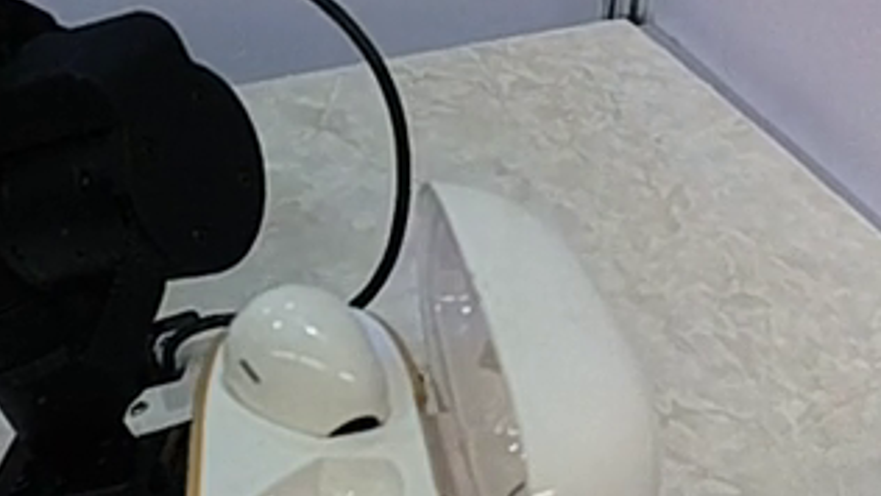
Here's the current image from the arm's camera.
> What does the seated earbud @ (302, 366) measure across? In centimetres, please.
~1.5 cm
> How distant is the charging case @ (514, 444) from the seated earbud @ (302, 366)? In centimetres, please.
~2.3 cm
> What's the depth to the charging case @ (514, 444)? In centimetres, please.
~6.9 cm
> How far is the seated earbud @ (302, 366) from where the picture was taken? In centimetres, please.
~8.5 cm
